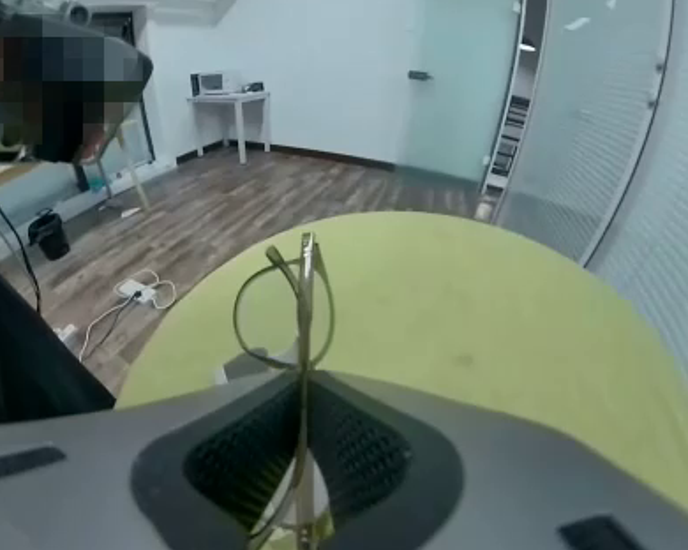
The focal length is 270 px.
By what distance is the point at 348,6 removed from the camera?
1726mm

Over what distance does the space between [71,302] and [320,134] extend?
8.698ft

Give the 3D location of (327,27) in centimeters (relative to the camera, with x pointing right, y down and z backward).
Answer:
(-7.0, -234.0, -189.3)

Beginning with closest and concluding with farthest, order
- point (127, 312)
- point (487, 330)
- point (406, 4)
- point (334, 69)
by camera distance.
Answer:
point (487, 330) < point (127, 312) < point (406, 4) < point (334, 69)

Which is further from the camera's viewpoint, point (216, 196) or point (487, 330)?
point (216, 196)

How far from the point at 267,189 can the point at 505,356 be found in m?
2.173

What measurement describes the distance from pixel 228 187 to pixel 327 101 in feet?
4.481

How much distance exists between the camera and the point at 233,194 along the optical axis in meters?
2.015

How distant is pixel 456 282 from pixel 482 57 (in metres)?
2.473

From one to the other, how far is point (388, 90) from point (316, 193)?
122.5 centimetres

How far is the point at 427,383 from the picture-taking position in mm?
283

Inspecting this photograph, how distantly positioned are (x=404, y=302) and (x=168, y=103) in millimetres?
3079

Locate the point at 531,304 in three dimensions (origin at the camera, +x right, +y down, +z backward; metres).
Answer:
(0.289, 0.050, -0.380)

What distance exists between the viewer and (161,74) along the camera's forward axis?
179.0cm

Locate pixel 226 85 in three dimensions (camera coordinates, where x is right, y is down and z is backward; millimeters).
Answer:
(-1171, -1964, -2146)

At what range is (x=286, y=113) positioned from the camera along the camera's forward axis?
256.3 centimetres

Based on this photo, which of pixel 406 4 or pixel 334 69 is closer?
pixel 406 4

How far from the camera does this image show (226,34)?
2107mm

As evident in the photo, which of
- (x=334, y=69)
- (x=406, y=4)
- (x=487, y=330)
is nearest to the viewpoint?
(x=487, y=330)

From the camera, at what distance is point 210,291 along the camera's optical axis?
1.120 ft

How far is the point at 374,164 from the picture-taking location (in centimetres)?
264.6

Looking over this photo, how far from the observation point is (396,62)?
6.445ft
